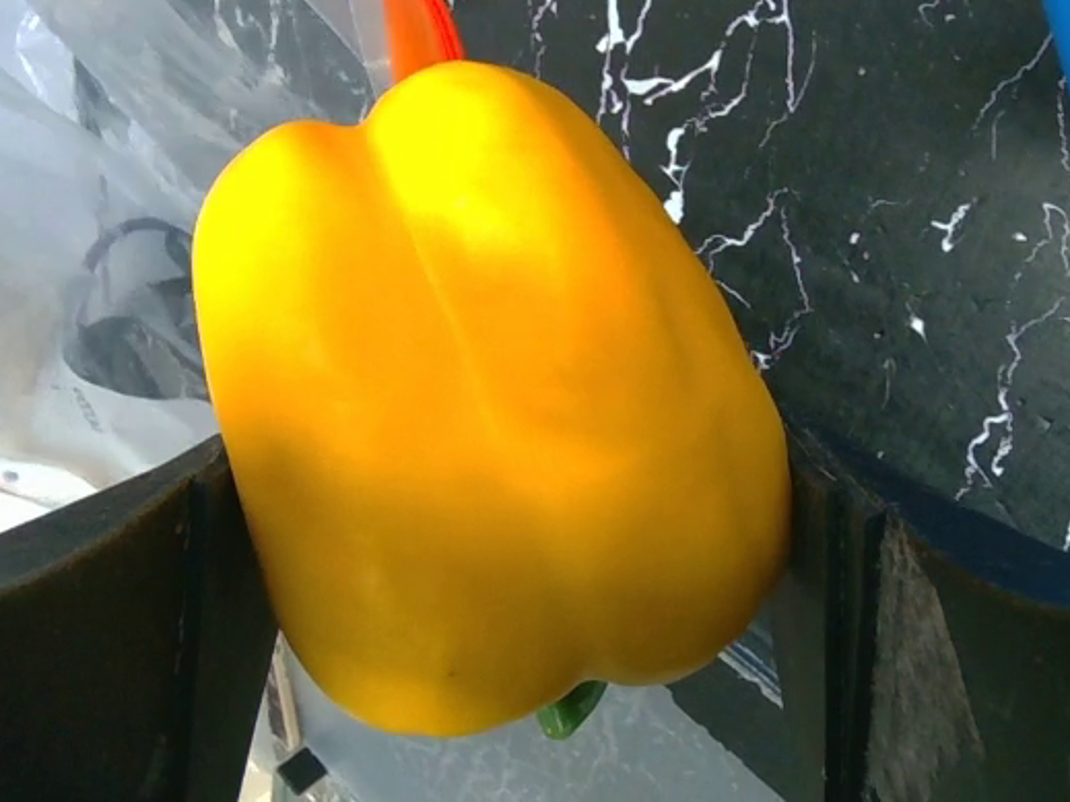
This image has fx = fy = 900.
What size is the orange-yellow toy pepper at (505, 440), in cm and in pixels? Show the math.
Real size ≈ 7.8 cm
Endpoints: (397, 77), (578, 684)
Size in the image = √((578 - 397)² + (684 - 77)²) = 633 px
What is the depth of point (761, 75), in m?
0.29
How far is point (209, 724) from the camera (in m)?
0.10
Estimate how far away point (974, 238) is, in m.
0.27
